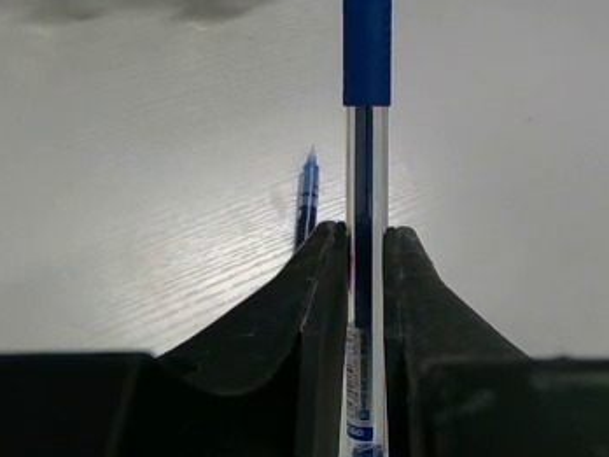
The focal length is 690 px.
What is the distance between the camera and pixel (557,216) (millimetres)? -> 386 mm.
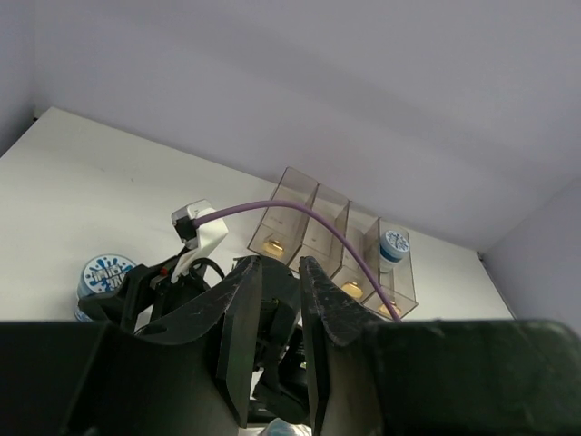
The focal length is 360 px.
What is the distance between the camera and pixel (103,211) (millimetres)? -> 545 mm.
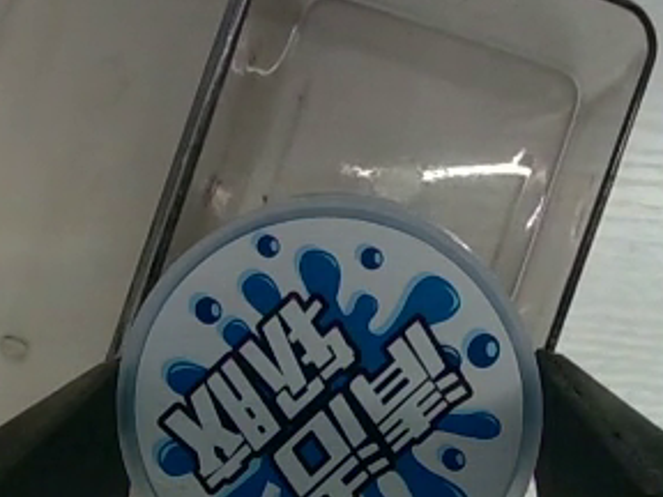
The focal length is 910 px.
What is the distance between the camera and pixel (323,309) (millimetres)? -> 132 mm.
